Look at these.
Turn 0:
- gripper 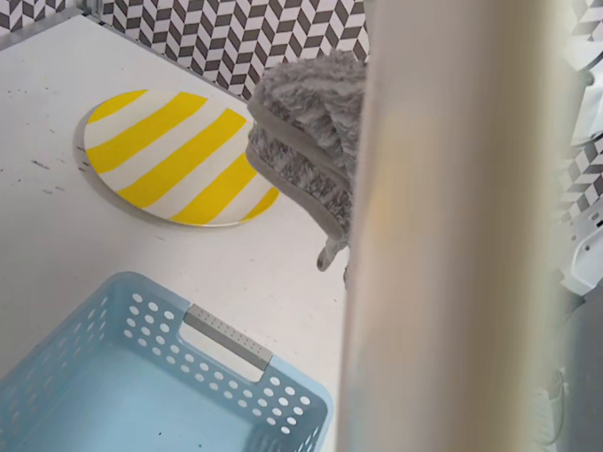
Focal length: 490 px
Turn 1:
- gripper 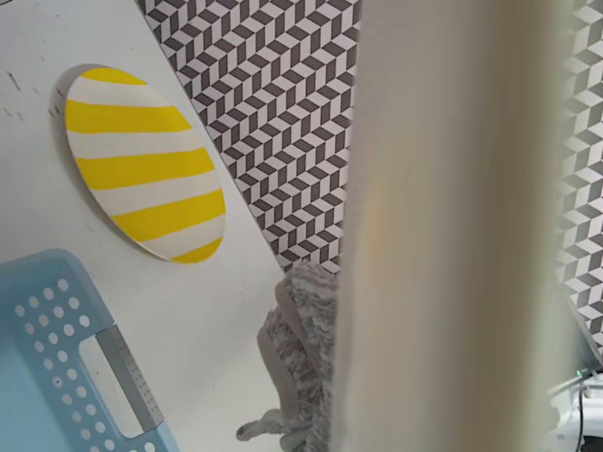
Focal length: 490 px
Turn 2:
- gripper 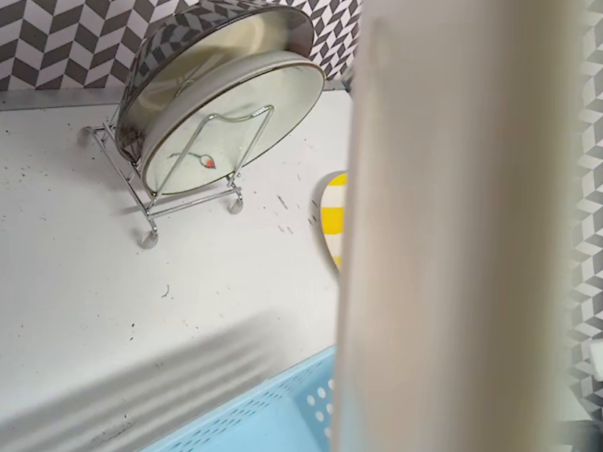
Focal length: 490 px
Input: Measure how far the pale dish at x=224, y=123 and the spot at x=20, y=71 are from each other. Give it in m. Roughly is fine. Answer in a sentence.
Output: The straight-line distance between the pale dish at x=224, y=123 and the spot at x=20, y=71 is 0.21 m.
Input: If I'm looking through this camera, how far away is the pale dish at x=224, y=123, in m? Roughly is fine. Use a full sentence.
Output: The camera's distance to the pale dish at x=224, y=123 comes out to 0.41 m.
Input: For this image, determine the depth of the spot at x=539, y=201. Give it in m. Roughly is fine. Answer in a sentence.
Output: The spot at x=539, y=201 has a depth from the camera of 0.06 m.
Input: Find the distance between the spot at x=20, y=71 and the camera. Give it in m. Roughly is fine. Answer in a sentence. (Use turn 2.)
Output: The range from the camera to the spot at x=20, y=71 is 0.46 m.
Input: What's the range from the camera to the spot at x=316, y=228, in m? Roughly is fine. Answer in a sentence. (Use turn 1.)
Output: The camera is separated from the spot at x=316, y=228 by 0.85 m.
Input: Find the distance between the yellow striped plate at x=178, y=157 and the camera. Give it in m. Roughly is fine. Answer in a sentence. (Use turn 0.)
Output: The estimated depth of the yellow striped plate at x=178, y=157 from the camera is 0.64 m.
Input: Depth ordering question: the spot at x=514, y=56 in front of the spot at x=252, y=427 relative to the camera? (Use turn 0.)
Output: yes
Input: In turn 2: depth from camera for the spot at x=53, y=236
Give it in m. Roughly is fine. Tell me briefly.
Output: The depth of the spot at x=53, y=236 is 0.43 m.
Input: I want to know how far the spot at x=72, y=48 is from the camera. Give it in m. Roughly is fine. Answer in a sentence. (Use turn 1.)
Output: Seen from the camera, the spot at x=72, y=48 lies at a depth of 0.62 m.
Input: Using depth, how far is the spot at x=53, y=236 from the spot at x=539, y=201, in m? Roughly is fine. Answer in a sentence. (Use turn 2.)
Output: The spot at x=53, y=236 and the spot at x=539, y=201 are 0.44 m apart.
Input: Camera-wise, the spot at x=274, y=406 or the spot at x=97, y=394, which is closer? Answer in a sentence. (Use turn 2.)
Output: Looking at the spot at x=274, y=406 and the spot at x=97, y=394, what sits nearer the lens is the spot at x=97, y=394.
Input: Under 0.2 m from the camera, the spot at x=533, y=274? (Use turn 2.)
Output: yes
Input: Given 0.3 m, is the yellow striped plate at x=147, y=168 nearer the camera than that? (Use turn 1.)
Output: no
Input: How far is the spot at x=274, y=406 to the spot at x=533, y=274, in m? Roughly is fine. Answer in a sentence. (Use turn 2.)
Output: The Euclidean distance from the spot at x=274, y=406 to the spot at x=533, y=274 measures 0.41 m.
